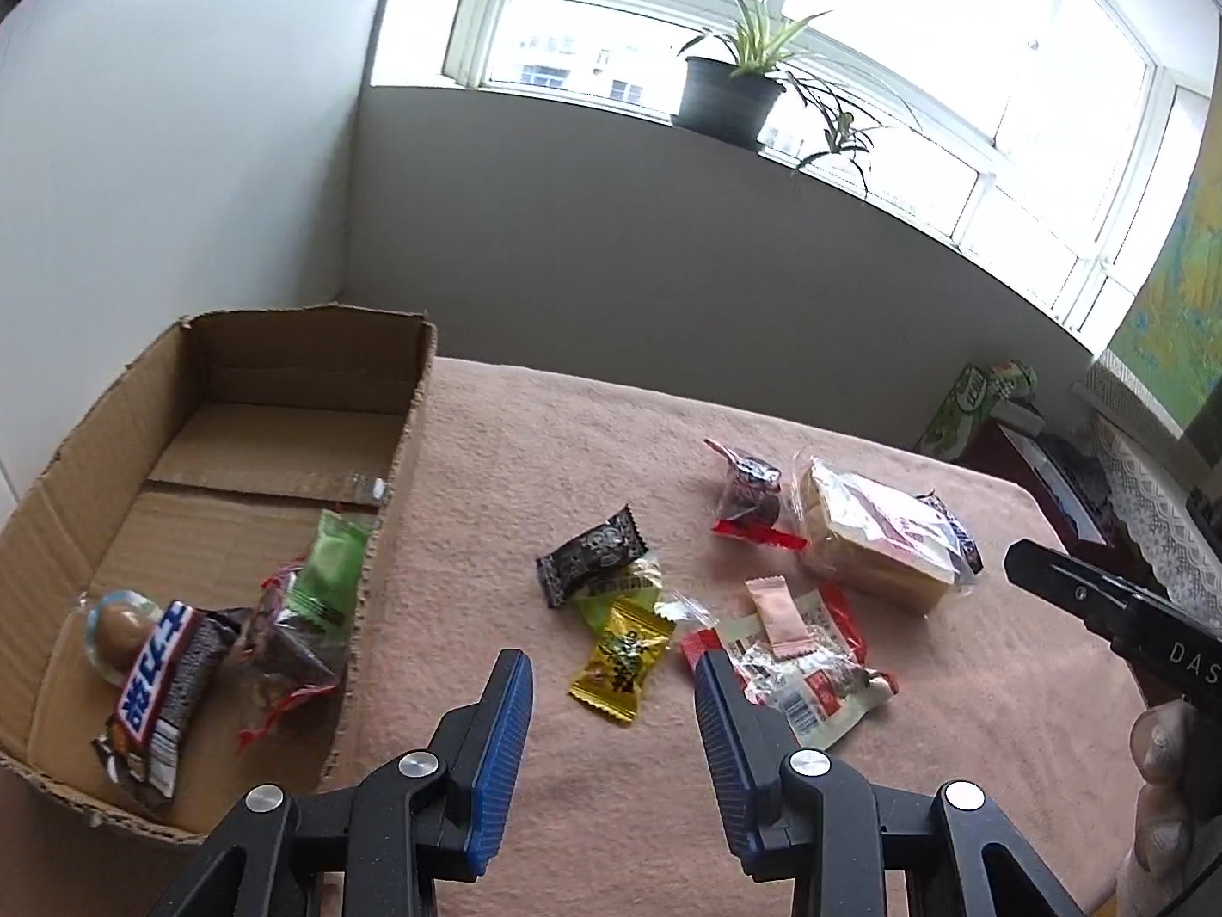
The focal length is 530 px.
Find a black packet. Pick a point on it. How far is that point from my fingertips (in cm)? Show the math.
Where the fingertips would meet: pixel (613, 666), depth ≈ 13.1 cm
Black packet: pixel (592, 552), depth ≈ 22.7 cm
Ahead = object depth - fingertip depth = 22.7 - 13.1 = 9.6 cm
Right of the fingertips ≈ -0.9 cm
Down from the fingertips ≈ -2.4 cm
Straight-line distance = √(ahead² + right² + down²) = √(9.6² + (-0.9)² + (-2.4)²) = 9.9 cm
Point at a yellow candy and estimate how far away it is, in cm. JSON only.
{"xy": [621, 660], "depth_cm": 20.3}
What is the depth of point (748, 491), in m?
0.275
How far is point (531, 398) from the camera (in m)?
0.327
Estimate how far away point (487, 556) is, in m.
0.235
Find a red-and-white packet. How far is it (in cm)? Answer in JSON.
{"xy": [805, 678], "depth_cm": 21.5}
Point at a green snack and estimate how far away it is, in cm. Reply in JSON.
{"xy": [329, 575], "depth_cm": 15.7}
